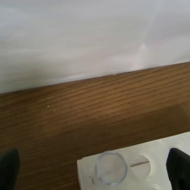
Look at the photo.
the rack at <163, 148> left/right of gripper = right
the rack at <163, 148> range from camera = 13.8 cm
